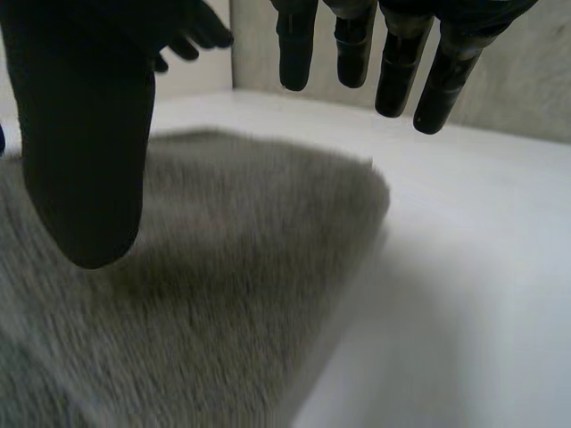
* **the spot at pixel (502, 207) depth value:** 326 millimeters
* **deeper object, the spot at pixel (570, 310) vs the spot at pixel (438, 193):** the spot at pixel (438, 193)
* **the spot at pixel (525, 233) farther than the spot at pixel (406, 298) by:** 75 millimeters
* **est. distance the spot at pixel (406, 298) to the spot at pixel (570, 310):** 100 millimeters
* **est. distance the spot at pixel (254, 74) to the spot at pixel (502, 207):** 720 millimeters
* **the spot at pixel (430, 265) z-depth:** 243 millimeters
